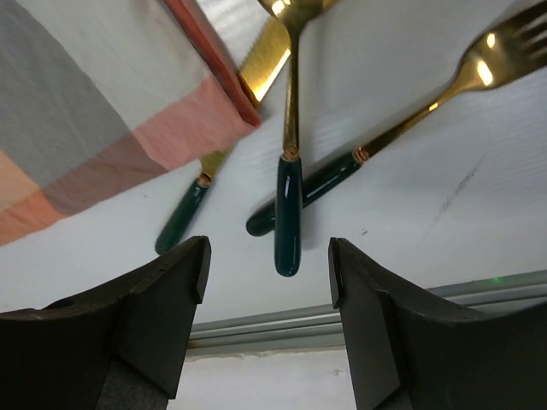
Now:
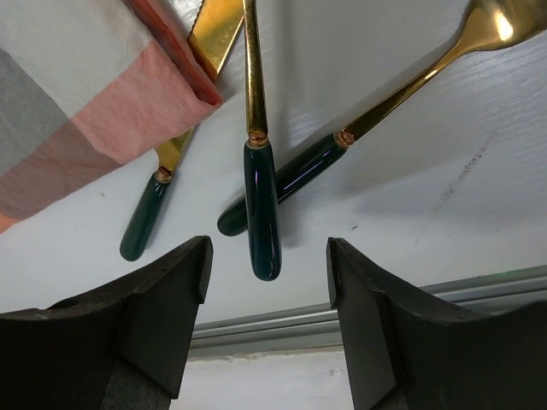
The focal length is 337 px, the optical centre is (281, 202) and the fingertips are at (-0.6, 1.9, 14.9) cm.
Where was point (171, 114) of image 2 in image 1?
[218, 132]
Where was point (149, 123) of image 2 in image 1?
[199, 138]
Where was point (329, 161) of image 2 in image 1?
[346, 174]
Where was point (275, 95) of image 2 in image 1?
[307, 118]
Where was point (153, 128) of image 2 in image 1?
[201, 142]
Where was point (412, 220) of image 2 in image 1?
[415, 227]
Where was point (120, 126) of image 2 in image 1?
[172, 139]
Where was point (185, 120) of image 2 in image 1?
[230, 136]
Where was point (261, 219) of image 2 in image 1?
[287, 222]
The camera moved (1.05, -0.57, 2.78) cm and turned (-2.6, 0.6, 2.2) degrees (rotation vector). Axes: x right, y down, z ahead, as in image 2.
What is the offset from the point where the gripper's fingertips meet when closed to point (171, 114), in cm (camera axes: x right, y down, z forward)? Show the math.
Same point in image 1: (218, 132)
Lens distortion: small
Without the rotation = (218, 132) rotated by (2.6, -0.6, -2.2) degrees = (211, 118)
Parallax in x = 211 − 171 = 40 px
Pixels from centre = 211 − 281 = -70 px
Depth = (focal length × move right − pixels from centre × move ahead) ÷ parallax = (337 × 1.05 − (-70) × 2.78) ÷ 40 = (353.85 − (-194.6)) ÷ 40 = 548.45 ÷ 40 = 13.7 cm
Right of the camera = (x − centre x) × depth ÷ focal length = (171 − 281) × 13.7 ÷ 337 = -4.5 cm
Down from the camera = (y − centre y) × depth ÷ focal length = (114 − 202) × 13.7 ÷ 337 = -3.6 cm
Offset = (right, down, depth) − fingertips = (-4.5, -3.6, 13.7) − (-0.6, 1.9, 14.9) = (-3.9, -5.5, -1.2) cm
Between the fingers? no
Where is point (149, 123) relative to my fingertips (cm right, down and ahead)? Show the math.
Same point in image 1: (199, 138)
Lens distortion: small
Without the rotation = (199, 138) rotated by (2.6, -0.6, -2.2) degrees = (192, 125)
Parallax in x = 192 − 149 = 43 px
Pixels from centre = 192 − 281 = -89 px
Depth = (focal length × move right − pixels from centre × move ahead) ÷ parallax = (337 × 1.05 − (-89) × 2.78) ÷ 43 = (353.85 − (-247.42)) ÷ 43 = 601.27 ÷ 43 = 14.0 cm
Right of the camera = (x − centre x) × depth ÷ focal length = (149 − 281) × 14.0 ÷ 337 = -5.5 cm
Down from the camera = (y − centre y) × depth ÷ focal length = (123 − 202) × 14.0 ÷ 337 = -3.3 cm
Offset = (right, down, depth) − fingertips = (-5.5, -3.3, 14.0) − (-0.6, 1.9, 14.9) = (-4.9, -5.2, -0.9) cm
Between the fingers? no
